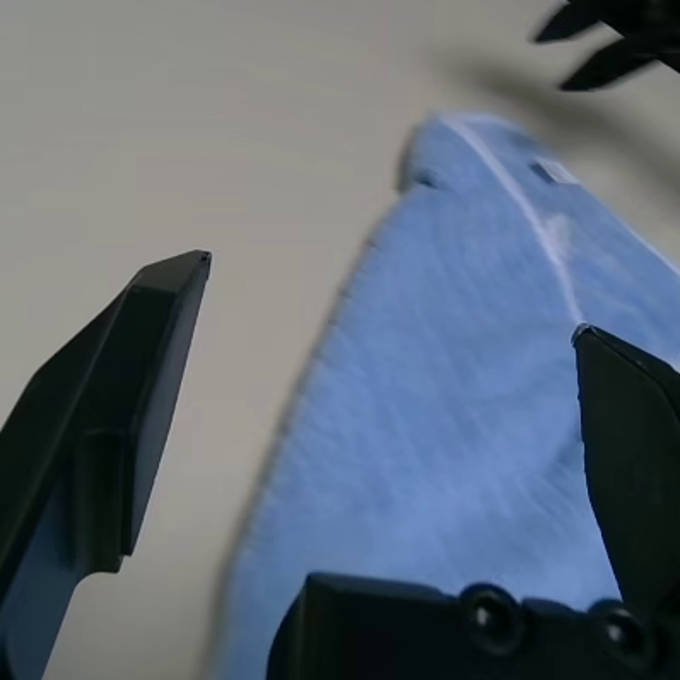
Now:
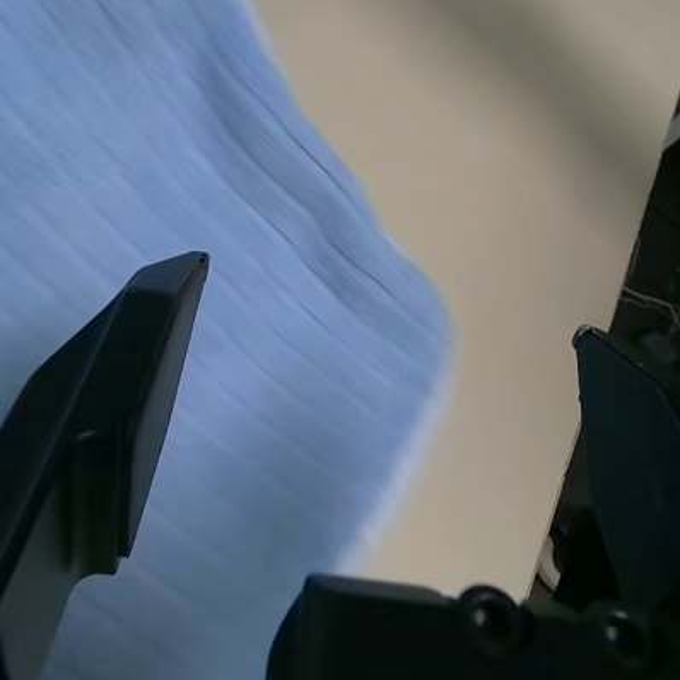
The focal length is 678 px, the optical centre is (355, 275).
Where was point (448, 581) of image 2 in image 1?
out of view
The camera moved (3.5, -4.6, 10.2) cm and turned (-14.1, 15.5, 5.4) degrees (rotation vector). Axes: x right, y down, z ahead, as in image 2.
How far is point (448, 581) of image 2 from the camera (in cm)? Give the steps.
Match in image 1: out of view, so can't triangulate
Estimated depth ~ 19.8 cm
